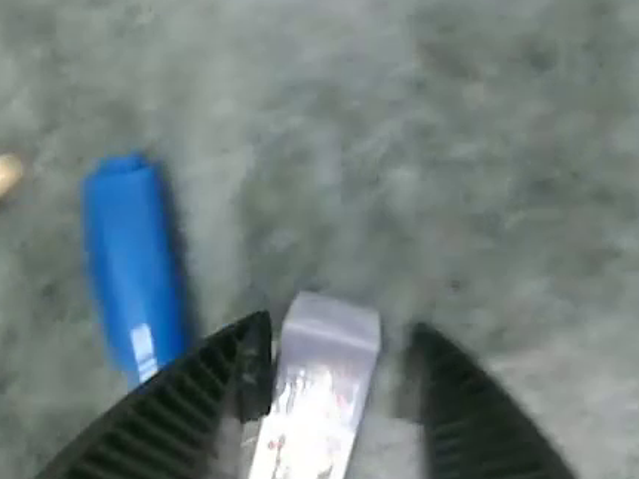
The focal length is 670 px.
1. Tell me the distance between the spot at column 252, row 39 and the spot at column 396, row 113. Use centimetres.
around 2.7 cm
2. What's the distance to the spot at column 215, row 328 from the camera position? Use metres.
around 0.127 m
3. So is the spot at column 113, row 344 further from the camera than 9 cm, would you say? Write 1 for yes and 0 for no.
1
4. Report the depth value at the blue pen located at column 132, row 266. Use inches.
around 4.6 in
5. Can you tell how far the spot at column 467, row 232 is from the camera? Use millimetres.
around 114 mm
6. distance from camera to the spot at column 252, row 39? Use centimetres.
around 11.1 cm
